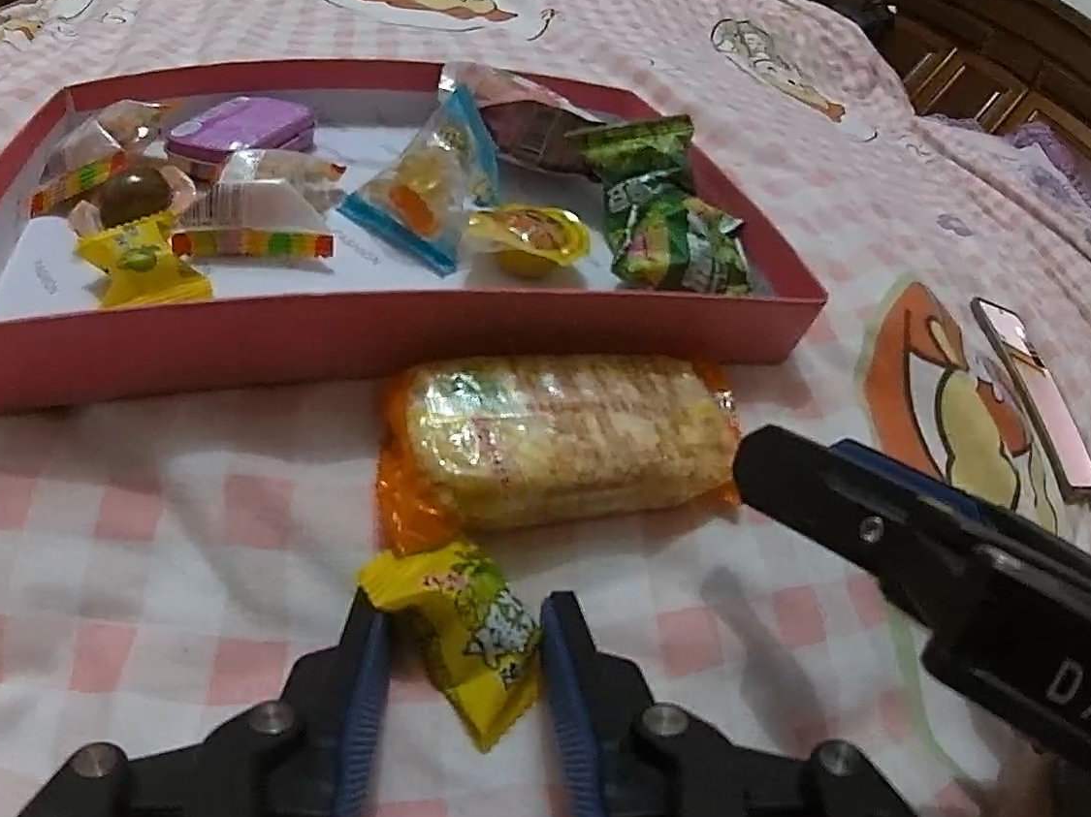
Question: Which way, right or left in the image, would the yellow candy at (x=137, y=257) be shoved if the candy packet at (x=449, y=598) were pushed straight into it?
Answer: left

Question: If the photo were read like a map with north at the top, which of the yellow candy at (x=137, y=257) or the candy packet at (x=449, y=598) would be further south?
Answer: the candy packet

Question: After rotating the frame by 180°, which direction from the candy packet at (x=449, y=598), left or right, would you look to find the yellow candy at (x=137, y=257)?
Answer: right

